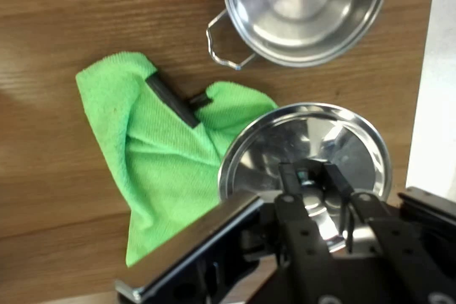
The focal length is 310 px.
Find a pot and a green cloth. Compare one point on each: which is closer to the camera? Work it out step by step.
Pot: pixel (298, 32), depth ≈ 21.8 cm
Green cloth: pixel (163, 155), depth ≈ 25.9 cm
Depths: 21.8 < 25.9
Closer: pot
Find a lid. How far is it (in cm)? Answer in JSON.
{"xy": [315, 131], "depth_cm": 17.0}
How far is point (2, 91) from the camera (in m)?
0.233
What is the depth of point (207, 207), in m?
0.280
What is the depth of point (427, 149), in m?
1.133
